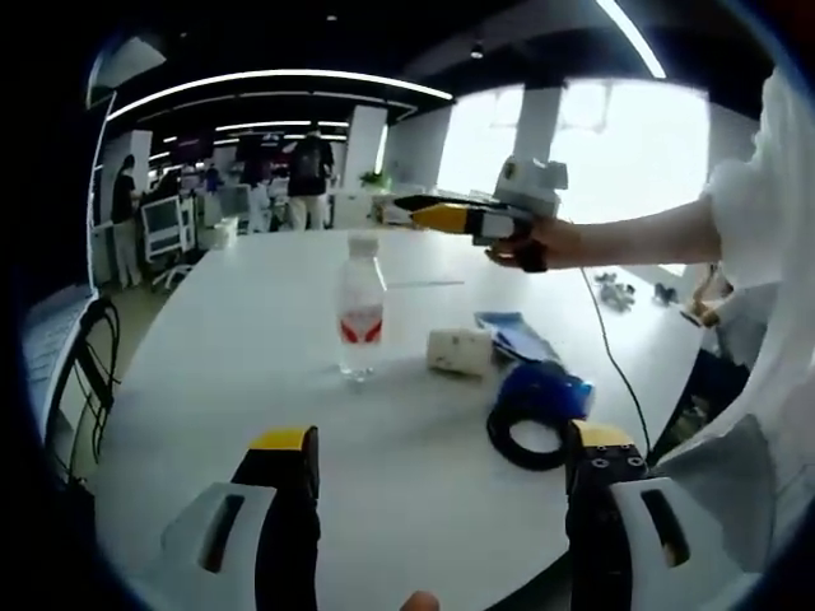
object width the small cream block ... 0.06 m
approx. length of the small cream block ... 0.09 m
the white round-edged table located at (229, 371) → the small cream block located at (456, 351) length ... 0.31 m
closest to lens, the small cream block or the flat blue packet ... the small cream block
